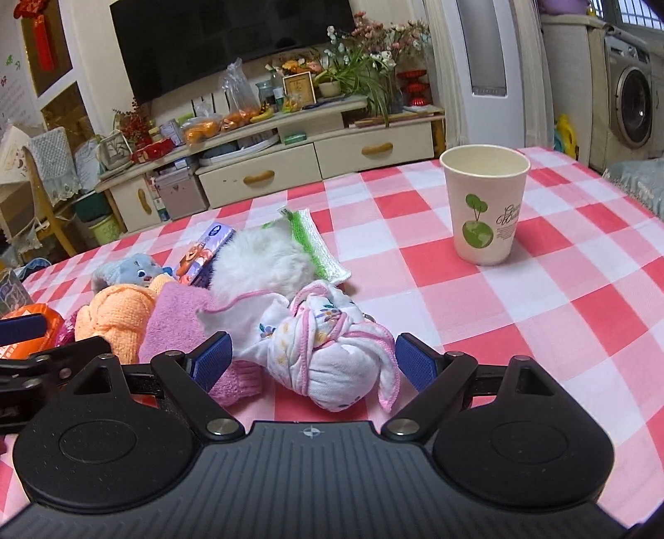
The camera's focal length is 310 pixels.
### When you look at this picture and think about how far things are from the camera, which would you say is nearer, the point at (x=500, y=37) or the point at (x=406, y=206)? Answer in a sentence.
The point at (x=406, y=206) is closer.

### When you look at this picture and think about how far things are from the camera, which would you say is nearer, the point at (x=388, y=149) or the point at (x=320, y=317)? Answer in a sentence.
The point at (x=320, y=317) is closer.

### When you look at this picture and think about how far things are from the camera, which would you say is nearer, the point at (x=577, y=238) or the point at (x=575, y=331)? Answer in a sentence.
The point at (x=575, y=331) is closer.

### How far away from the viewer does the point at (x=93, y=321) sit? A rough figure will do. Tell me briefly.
Around 159 millimeters.

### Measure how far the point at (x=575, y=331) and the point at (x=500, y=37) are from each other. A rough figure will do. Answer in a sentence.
I'd say 1258 millimeters.

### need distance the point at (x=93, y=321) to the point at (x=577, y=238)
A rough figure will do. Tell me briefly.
roughly 392 millimeters

